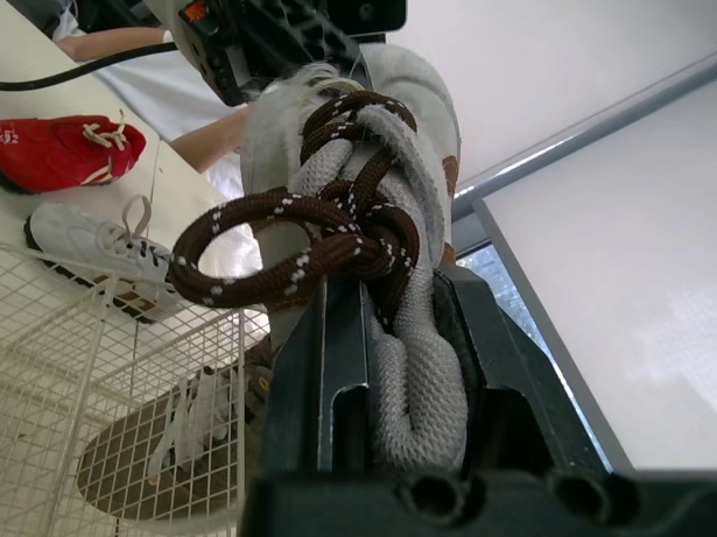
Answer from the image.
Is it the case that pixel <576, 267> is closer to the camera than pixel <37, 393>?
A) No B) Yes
A
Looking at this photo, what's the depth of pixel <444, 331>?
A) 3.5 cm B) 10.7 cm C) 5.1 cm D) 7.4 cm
D
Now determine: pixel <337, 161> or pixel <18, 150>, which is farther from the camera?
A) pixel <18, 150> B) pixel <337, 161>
A
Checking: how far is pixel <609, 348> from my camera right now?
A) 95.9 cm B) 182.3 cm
A
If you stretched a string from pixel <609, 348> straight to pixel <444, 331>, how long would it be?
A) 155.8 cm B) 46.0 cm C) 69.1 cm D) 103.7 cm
D
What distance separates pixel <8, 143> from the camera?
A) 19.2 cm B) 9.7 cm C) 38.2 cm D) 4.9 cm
C
